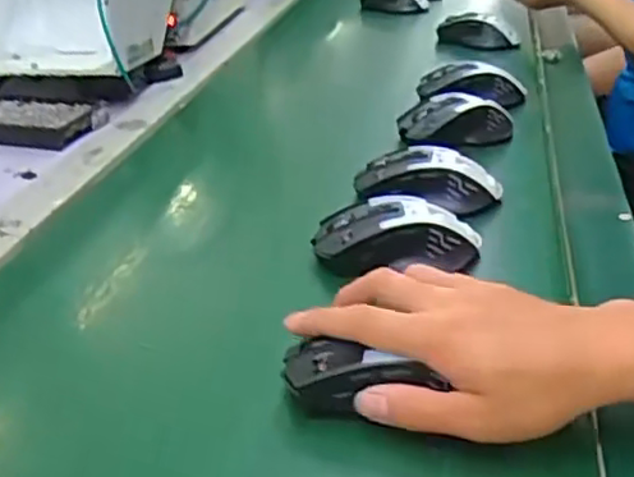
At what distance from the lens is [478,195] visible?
0.605m

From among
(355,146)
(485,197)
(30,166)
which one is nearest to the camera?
(485,197)

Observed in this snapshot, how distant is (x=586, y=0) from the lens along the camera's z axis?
101.5cm

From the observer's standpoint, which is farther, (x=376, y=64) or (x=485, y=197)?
(x=376, y=64)

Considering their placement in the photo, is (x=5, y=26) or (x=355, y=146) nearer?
(x=5, y=26)

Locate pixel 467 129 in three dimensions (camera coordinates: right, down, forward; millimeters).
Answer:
(141, -102, 717)

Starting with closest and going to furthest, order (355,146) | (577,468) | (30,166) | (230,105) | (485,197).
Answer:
(577,468) → (485,197) → (30,166) → (230,105) → (355,146)

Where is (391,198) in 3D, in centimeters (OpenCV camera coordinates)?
(5.4, -2.9, 55.1)

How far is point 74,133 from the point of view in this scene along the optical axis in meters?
0.767

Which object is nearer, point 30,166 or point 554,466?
point 554,466

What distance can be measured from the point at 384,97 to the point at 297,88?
0.147 m

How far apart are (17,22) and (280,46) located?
0.428 metres

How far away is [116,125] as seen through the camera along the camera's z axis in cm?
81.1

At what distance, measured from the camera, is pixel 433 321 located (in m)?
0.378

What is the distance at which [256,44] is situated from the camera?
1.202 m

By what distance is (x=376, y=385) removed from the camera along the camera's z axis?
385mm

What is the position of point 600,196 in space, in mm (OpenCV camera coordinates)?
(222, -33, 602)

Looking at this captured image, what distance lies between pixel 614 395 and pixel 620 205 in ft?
0.891

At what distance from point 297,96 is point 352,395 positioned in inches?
34.99

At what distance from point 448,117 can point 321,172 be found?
1.763 ft

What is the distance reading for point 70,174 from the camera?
70.0 centimetres

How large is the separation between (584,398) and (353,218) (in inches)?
9.06

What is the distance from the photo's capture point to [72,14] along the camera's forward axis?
3.180 ft
